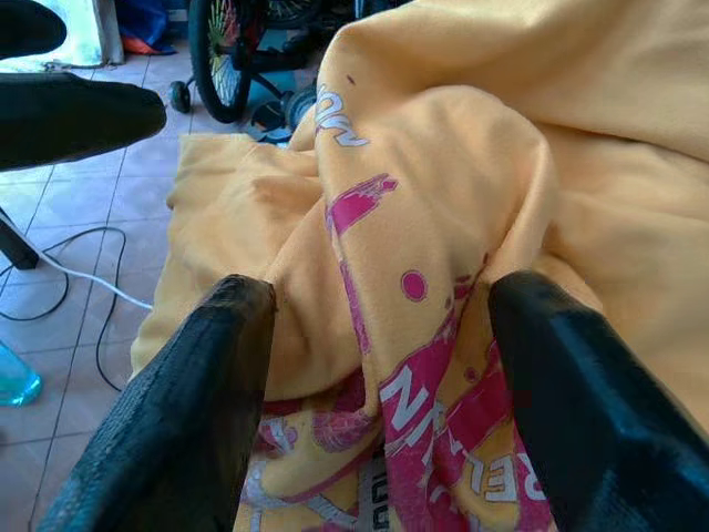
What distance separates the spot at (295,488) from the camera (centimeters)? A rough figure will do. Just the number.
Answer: 10
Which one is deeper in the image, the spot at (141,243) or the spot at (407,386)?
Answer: spot at (141,243)
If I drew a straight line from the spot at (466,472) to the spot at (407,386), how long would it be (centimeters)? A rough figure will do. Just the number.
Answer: 4
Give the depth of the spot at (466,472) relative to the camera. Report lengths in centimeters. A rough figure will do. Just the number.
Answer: 10
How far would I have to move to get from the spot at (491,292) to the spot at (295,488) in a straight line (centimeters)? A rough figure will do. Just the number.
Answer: 6
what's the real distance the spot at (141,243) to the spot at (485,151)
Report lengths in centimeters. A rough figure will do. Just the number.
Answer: 107
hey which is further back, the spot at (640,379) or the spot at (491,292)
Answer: spot at (491,292)
